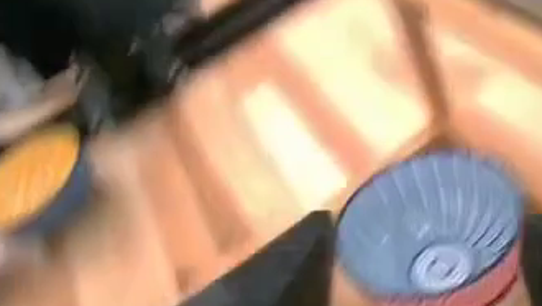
(1) Is the spot at pixel (132, 181) more distant from the camera than 29 centimetres?
Solution: yes
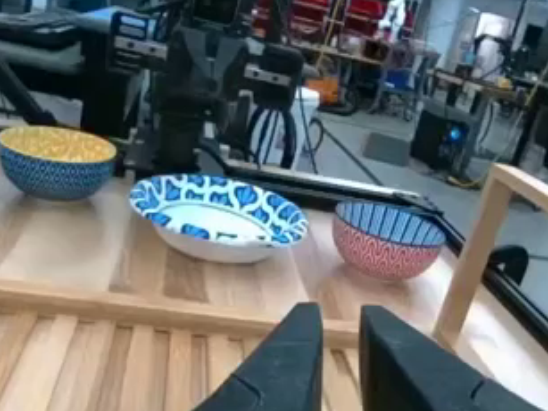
(2) Is the spot at pixel (174, 41) more distant from the camera than 130 centimetres?
Solution: no
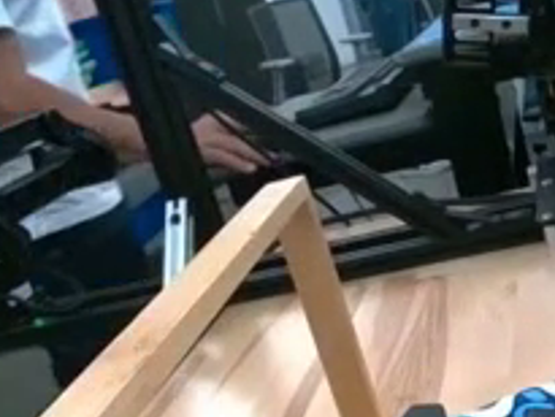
(3) Is the spot at pixel (334, 55) more distant from the camera than 800 centimetres?
Solution: no
